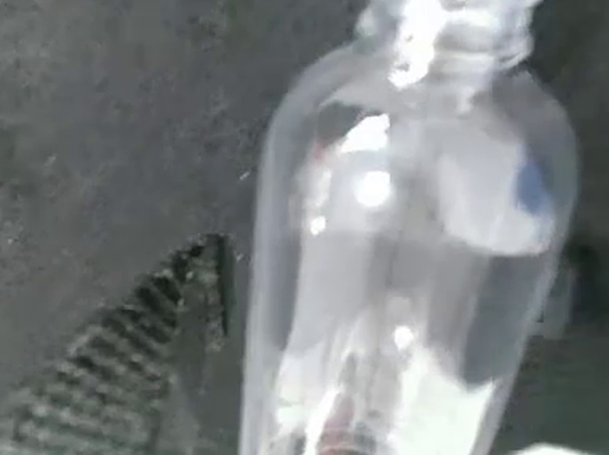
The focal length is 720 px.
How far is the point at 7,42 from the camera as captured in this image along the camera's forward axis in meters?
0.113

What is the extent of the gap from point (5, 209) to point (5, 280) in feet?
0.055

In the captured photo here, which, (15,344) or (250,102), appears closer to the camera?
(250,102)

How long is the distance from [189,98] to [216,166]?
0.042 feet

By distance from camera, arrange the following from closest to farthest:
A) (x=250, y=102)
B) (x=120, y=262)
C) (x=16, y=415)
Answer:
(x=16, y=415), (x=250, y=102), (x=120, y=262)

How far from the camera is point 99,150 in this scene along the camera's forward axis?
0.122m

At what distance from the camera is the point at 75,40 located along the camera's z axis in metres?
0.111

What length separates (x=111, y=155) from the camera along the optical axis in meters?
0.122

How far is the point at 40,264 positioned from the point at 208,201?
38 mm

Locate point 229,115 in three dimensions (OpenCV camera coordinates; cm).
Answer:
(-1.2, -1.8, 11.5)

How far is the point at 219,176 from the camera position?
0.399 ft

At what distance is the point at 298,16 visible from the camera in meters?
0.105

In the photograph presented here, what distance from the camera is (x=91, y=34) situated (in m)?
0.110

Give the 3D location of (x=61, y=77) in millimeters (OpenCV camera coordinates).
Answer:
(-39, -24, 115)

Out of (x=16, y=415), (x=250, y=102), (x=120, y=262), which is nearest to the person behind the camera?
(x=16, y=415)

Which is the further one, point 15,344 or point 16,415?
point 15,344

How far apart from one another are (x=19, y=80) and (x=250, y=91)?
1.49 inches

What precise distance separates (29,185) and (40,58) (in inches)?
0.99

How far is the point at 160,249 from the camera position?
133mm

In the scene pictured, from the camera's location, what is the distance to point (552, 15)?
10.3 cm

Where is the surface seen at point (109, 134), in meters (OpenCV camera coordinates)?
(-0.033, -0.015, 0.120)

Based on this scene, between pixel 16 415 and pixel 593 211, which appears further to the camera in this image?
pixel 593 211

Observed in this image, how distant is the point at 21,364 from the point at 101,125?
0.063m
